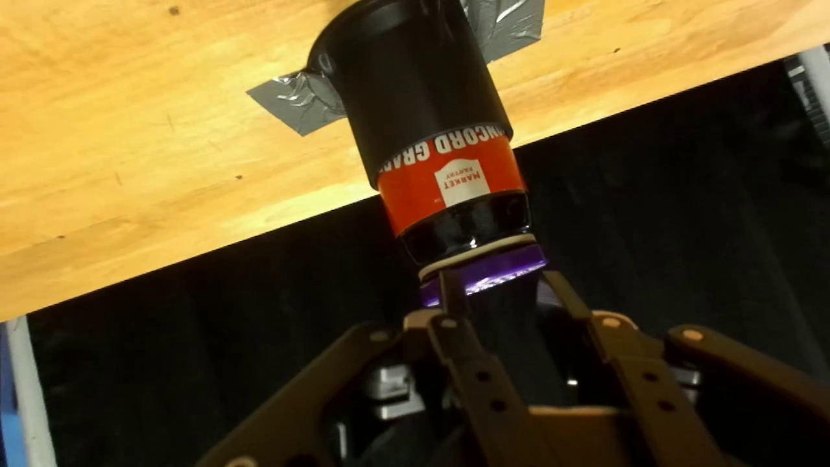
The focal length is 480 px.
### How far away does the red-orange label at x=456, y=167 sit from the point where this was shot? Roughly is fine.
21cm

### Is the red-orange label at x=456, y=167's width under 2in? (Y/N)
Y

